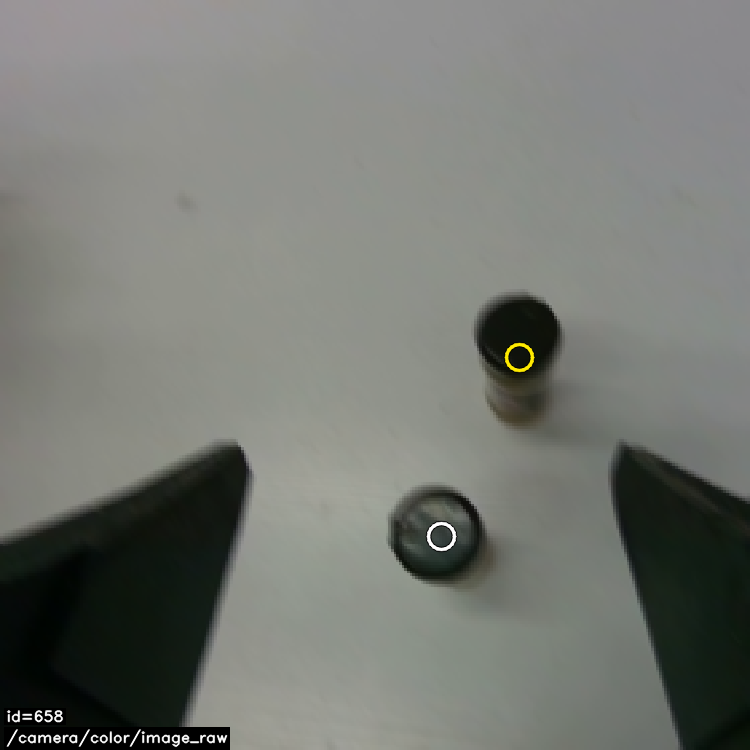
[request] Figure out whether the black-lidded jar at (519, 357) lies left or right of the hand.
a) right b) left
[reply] a
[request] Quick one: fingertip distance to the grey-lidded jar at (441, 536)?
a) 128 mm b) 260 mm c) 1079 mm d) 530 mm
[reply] a
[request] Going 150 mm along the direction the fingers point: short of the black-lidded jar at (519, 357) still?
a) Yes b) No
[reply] b
